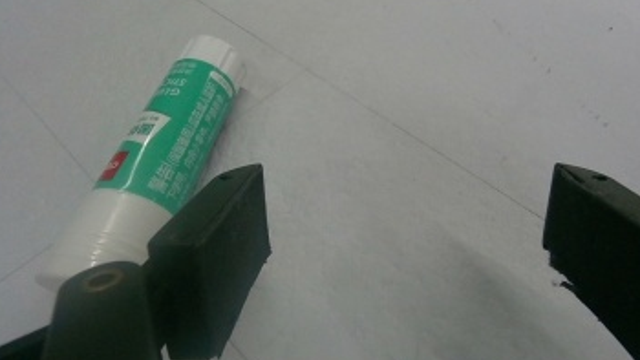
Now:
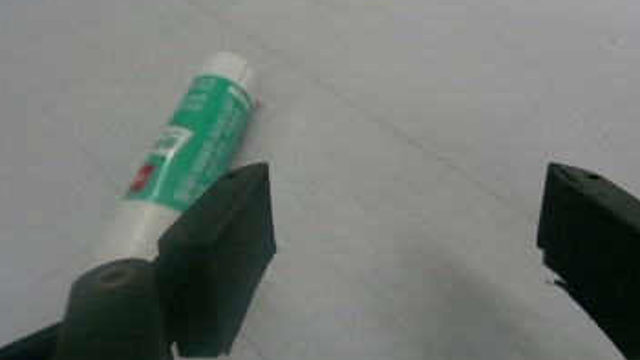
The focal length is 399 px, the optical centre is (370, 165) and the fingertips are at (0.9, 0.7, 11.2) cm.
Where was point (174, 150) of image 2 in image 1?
[150, 137]
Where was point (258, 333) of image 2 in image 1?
[239, 331]
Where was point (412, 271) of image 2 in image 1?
[403, 265]
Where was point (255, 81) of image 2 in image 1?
[238, 66]
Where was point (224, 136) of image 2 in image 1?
[204, 122]
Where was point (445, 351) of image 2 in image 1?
[437, 349]
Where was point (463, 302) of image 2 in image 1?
[457, 297]
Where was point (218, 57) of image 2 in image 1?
[199, 40]
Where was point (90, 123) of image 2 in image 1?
[63, 110]
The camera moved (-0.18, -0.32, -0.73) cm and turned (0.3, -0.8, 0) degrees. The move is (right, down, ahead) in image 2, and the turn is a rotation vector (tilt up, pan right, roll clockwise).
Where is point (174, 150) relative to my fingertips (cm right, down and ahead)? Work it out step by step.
In image 1: (150, 137)
Lens distortion: small
Corrected for the turn = (150, 137) rotated by (-0.3, 0.8, 0) degrees = (157, 139)
Disparity in x = 157 - 174 = -17 px
Pixels from centre = 157 - 370 = -213 px
Depth = (focal length * move right - pixels from centre * move ahead) / disparity = (399 * (-0.18) - (-213) * (-0.73)) / (-17) = (-71.82 - 155.49) / (-17) = -227.31 / (-17) = 13.4 cm
Right of the camera = (x - centre x) * depth / focal length = (174 - 370) * 13.4 / 399 = -6.6 cm
Down from the camera = (y - centre y) * depth / focal length = (150 - 165) * 13.4 / 399 = -0.5 cm
Offset = (right, down, depth) - fingertips = (-6.6, -0.5, 13.4) - (0.9, 0.7, 11.2) = (-7.5, -1.2, 2.2) cm
Would closing now pinch that exact spot? no
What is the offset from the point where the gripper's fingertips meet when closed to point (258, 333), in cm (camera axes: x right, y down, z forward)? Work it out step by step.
In image 1: (239, 331)
Lens distortion: small
Corrected for the turn = (239, 331) rotated by (-0.3, 0.8, 0) degrees = (245, 333)
Disparity in x = 245 - 258 = -13 px
Pixels from centre = 245 - 370 = -125 px
Depth = (focal length * move right - pixels from centre * move ahead) / disparity = (399 * (-0.18) - (-125) * (-0.73)) / (-13) = (-71.82 - 91.25) / (-13) = -163.07 / (-13) = 12.5 cm
Right of the camera = (x - centre x) * depth / focal length = (258 - 370) * 12.5 / 399 = -3.5 cm
Down from the camera = (y - centre y) * depth / focal length = (333 - 165) * 12.5 / 399 = 5.3 cm
Offset = (right, down, depth) - fingertips = (-3.5, 5.3, 12.5) - (0.9, 0.7, 11.2) = (-4.4, 4.6, 1.3) cm
Would closing now pinch that exact spot? no
